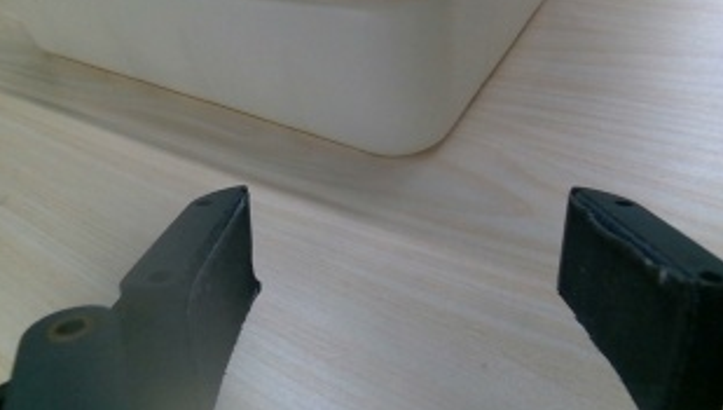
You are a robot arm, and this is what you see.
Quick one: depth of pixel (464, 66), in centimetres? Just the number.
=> 19.9
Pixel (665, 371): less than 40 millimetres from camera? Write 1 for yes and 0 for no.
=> 0
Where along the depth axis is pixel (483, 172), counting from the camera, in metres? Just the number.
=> 0.200
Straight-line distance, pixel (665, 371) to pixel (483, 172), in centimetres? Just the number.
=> 13.2
